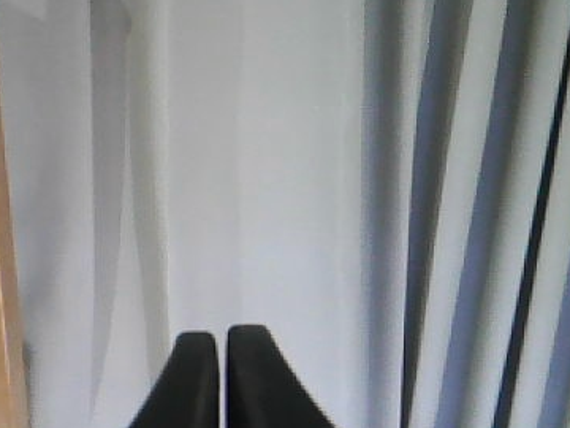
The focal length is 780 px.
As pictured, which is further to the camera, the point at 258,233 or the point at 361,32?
the point at 258,233

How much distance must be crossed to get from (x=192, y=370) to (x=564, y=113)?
0.96 m

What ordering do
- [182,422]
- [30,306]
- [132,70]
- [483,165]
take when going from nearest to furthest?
1. [182,422]
2. [132,70]
3. [30,306]
4. [483,165]

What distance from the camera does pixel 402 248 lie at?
102.2cm

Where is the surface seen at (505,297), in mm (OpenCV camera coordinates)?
(292, 110, 1087)

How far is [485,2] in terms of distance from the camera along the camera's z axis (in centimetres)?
92.7

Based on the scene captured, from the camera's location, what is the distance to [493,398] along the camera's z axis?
115.2 cm

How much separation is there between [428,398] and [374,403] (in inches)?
2.91

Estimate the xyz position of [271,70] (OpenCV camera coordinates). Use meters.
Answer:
(-0.015, -0.158, 0.860)

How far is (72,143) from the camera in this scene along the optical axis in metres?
0.88

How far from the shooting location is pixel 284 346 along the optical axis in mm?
948

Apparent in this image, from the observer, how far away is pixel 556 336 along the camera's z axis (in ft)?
3.83

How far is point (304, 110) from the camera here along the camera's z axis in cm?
87.2

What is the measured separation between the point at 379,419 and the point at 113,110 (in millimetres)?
580

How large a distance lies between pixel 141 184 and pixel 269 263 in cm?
18.0

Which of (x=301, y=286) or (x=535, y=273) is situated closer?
(x=301, y=286)

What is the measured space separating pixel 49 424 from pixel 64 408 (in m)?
0.02

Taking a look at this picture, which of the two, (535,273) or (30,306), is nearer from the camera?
(30,306)

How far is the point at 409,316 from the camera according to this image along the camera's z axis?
1.09 m

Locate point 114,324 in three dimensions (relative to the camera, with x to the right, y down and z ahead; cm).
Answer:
(-20.3, 13.2, 93.0)

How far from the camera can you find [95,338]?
93.4cm

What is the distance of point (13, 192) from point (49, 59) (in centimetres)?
15.9

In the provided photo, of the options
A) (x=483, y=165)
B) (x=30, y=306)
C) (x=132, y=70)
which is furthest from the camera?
(x=483, y=165)
